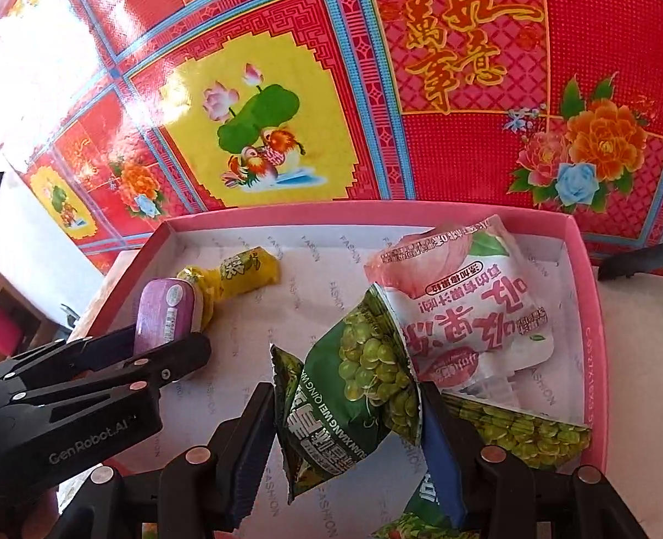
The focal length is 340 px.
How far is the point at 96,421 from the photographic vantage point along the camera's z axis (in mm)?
83

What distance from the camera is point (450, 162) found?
0.146 meters

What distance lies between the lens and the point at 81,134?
0.200 m

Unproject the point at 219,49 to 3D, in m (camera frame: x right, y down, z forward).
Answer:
(-0.055, -0.107, 0.132)

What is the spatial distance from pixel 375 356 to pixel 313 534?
3.19 inches

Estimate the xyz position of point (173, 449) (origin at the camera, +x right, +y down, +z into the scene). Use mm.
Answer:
(-86, 93, 147)

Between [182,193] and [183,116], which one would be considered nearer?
[183,116]

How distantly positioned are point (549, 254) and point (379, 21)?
138 mm

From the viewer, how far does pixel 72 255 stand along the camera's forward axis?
426mm

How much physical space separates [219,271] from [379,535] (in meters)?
0.164

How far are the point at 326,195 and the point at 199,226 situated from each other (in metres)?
0.110

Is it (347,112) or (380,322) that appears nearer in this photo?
(380,322)

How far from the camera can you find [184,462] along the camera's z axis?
66 mm

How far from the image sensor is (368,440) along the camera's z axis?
3.73 inches

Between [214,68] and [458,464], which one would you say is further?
[214,68]

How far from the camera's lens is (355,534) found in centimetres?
10.0

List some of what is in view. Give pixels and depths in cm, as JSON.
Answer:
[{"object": "pink pouch", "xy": [463, 308], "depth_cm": 12.1}, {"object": "green pea packet", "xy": [524, 429], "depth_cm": 8.6}]

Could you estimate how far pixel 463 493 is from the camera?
0.058 m
